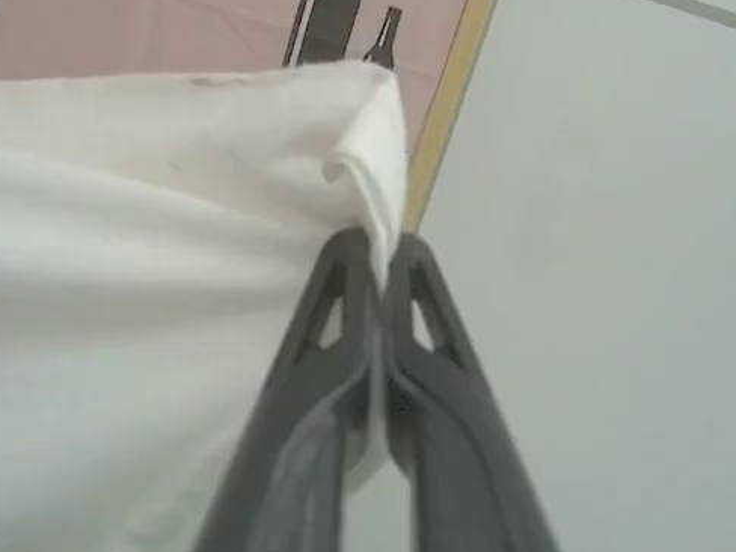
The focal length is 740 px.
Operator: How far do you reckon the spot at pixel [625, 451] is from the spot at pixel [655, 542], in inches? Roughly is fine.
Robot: 5 in.
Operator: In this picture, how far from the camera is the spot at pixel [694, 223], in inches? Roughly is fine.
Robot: 32 in.
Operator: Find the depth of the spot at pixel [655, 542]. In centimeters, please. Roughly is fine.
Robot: 97 cm.
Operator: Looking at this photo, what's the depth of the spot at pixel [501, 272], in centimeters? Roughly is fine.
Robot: 83 cm.
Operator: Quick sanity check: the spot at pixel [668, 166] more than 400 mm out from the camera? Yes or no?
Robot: Yes.
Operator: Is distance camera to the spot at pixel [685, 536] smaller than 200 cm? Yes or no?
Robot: Yes.
